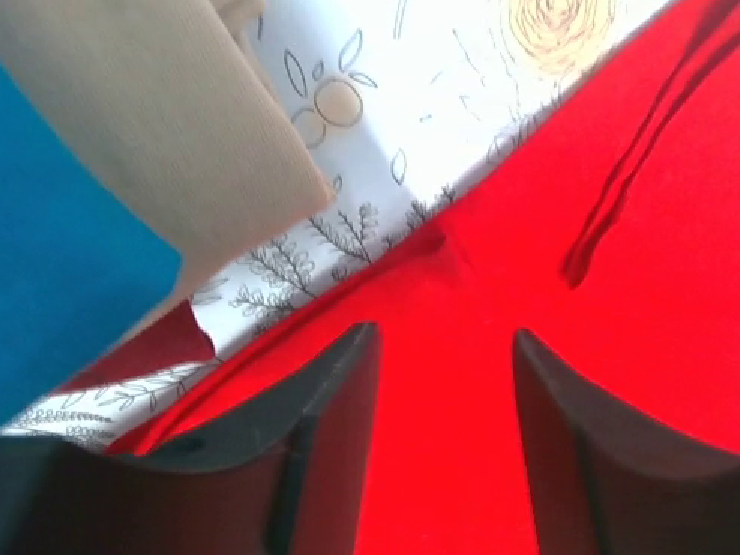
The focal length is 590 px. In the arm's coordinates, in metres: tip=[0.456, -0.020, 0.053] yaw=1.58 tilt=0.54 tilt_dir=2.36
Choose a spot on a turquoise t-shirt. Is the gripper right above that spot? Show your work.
Turquoise t-shirt: at (72, 269)
Where the gripper would land: (394, 272)
Offset right in the picture ~ -0.066 m
Offset up in the picture ~ 0.050 m
Picture right, in the arm's axes = (cos(yaw), sin(yaw)) = (cos(1.58), sin(1.58)) = (-0.009, 1.000)
Picture up, in the arm's axes = (-sin(yaw), cos(yaw)) = (-1.000, -0.009)
Move = offset right * picture right + offset up * picture up = -0.066 * (-0.009, 1.000) + 0.050 * (-1.000, -0.009) = (-0.049, -0.066) m
Goal = tip + move = (0.456, -0.020) + (-0.049, -0.066) = (0.407, -0.086) m
Length of the move = sqrt((-0.049)**2 + (-0.066)**2) = 0.082 m
Lined up (within 0.02 m)? 0.082 >= 0.02, so no
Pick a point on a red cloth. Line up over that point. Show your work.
Red cloth: at (692, 233)
Where the gripper would land: (394, 272)
Offset right in the picture ~ 0.112 m
Offset up in the picture ~ -0.004 m
Picture right, in the arm's axes = (cos(yaw), sin(yaw)) = (cos(1.58), sin(1.58)) = (-0.009, 1.000)
Picture up, in the arm's axes = (-sin(yaw), cos(yaw)) = (-1.000, -0.009)
Move = offset right * picture right + offset up * picture up = 0.112 * (-0.009, 1.000) + (-0.004) * (-1.000, -0.009) = (0.003, 0.112) m
Goal = tip + move = (0.456, -0.020) + (0.003, 0.112) = (0.459, 0.092) m
Length of the move = sqrt(0.003**2 + 0.112**2) = 0.112 m
Lined up already (within 0.02 m)? 0.112 >= 0.02, so no
